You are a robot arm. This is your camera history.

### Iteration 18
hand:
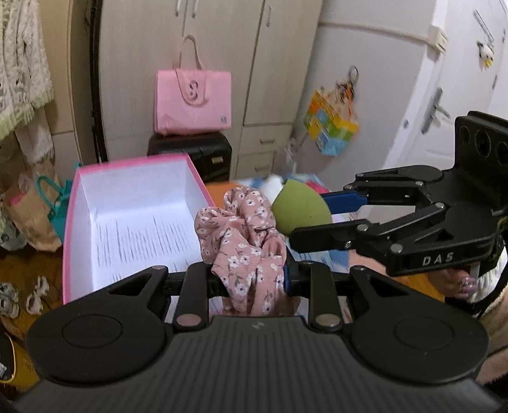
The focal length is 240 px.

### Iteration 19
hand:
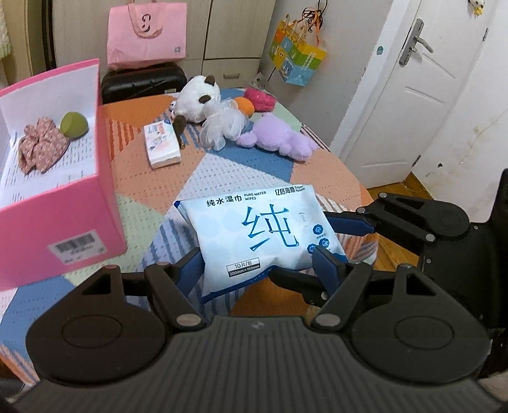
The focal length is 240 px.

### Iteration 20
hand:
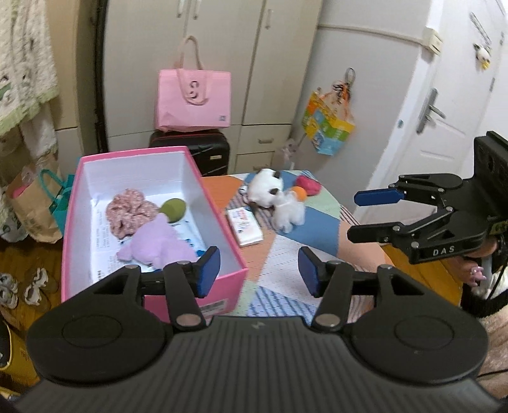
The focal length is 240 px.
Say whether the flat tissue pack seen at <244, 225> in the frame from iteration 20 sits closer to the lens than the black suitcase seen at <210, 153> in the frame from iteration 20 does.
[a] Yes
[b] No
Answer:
a
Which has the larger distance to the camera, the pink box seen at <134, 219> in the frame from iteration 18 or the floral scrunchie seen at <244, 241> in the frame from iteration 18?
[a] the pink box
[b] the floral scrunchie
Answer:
a
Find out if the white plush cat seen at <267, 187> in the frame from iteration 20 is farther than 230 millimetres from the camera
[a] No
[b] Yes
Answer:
b
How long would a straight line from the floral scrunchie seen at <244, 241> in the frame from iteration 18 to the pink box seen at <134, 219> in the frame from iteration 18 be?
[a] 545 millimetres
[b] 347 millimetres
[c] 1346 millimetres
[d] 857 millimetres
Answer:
b
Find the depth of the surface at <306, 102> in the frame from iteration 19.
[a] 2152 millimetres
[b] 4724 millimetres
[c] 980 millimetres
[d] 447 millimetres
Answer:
c
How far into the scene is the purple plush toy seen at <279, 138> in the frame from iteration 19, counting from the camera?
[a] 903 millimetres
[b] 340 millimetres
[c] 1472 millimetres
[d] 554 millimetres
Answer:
b
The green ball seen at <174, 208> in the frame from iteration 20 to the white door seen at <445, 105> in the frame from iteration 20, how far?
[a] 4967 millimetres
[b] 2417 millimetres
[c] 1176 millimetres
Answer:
c
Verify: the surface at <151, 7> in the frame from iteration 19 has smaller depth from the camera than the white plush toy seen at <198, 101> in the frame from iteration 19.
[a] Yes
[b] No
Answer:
b
